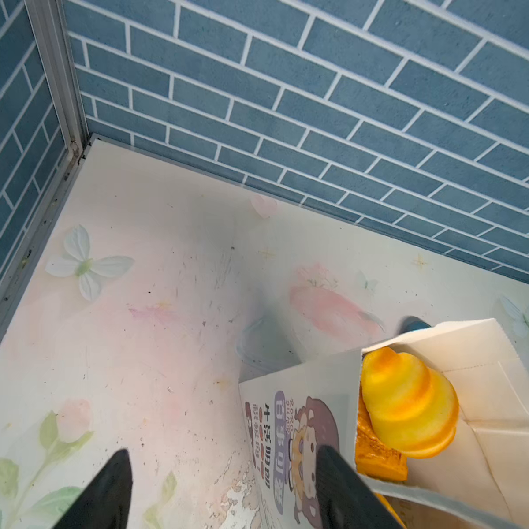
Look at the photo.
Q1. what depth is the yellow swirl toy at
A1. 21.9 centimeters.

